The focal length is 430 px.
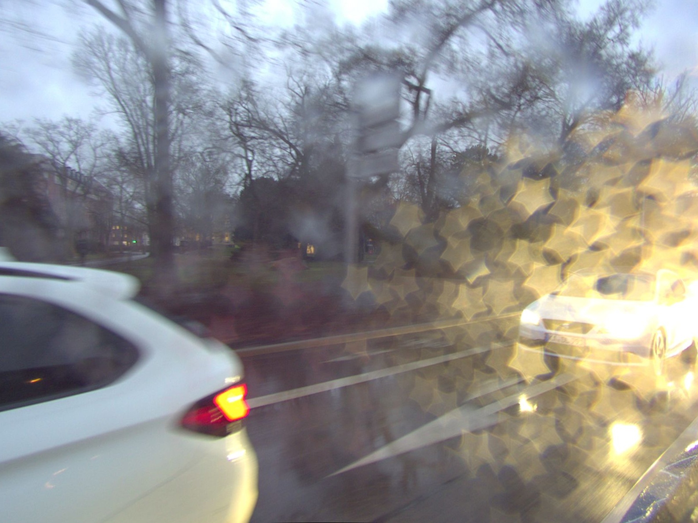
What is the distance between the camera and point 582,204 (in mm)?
27747

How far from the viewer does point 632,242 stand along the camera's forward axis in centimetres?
2960

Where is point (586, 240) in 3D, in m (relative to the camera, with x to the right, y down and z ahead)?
(13.27, -1.12, 24.99)

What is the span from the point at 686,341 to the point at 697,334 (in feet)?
2.22

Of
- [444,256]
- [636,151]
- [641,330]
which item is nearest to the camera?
[641,330]

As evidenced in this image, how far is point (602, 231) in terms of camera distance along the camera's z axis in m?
24.2

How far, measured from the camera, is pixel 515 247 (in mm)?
18000

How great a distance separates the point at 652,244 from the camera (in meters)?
28.8

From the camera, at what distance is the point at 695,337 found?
7.20 metres

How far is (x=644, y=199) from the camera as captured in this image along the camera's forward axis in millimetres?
27241

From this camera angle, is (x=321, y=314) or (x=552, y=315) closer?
(x=552, y=315)

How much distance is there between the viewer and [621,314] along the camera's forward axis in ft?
19.5

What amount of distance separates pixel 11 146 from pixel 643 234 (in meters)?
46.6

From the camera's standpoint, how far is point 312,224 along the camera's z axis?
4150 cm

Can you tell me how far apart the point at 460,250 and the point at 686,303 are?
7438mm

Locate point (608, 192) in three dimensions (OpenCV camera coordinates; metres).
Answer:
(14.48, -3.69, 24.93)

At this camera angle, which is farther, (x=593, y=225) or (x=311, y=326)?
(x=593, y=225)

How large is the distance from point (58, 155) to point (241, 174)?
43.1 metres

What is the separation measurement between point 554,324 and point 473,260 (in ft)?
26.9

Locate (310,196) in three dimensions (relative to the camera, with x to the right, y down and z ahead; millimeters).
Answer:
(-2866, -4593, 31813)

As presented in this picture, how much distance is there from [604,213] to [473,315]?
57.9 feet

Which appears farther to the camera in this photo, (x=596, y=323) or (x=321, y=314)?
(x=321, y=314)

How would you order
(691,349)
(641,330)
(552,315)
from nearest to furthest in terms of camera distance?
(641,330)
(552,315)
(691,349)
